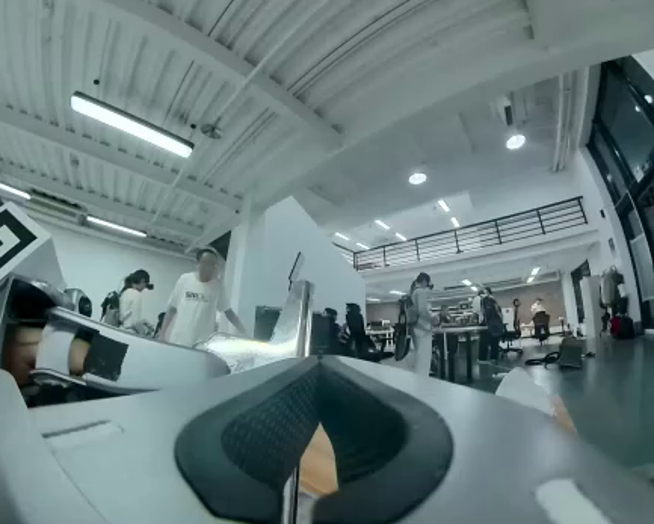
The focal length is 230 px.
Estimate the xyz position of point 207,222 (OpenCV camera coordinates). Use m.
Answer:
(-2.286, -0.736, 4.010)

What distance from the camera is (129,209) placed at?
10.980 ft

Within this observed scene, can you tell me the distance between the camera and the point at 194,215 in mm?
3706

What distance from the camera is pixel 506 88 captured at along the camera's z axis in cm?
108.1

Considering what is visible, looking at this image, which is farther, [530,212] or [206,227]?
[530,212]

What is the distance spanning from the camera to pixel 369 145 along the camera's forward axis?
1.81 m

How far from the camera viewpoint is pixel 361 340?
3024 millimetres

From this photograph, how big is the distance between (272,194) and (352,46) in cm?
177.3

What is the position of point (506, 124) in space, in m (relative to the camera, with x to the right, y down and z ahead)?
(3.806, -2.815, 3.592)

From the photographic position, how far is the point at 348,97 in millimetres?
1592

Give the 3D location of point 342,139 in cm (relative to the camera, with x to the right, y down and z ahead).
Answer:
(14.1, -109.6, 188.0)

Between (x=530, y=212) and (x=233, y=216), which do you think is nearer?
(x=233, y=216)

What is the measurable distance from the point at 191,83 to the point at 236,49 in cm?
51.3

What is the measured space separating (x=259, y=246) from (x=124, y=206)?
2993 mm

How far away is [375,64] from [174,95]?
1.69 meters

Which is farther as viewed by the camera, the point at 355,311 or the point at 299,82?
the point at 355,311

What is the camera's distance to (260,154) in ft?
7.46

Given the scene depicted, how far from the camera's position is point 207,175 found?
2.62m

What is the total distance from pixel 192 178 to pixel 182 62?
1.71 m

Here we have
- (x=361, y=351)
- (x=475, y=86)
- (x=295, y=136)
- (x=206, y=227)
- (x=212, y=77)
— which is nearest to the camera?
(x=475, y=86)

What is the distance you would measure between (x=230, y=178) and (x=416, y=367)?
3400mm

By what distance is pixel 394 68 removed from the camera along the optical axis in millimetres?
1311

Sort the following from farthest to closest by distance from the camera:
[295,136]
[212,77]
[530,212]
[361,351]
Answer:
[530,212] → [361,351] → [295,136] → [212,77]
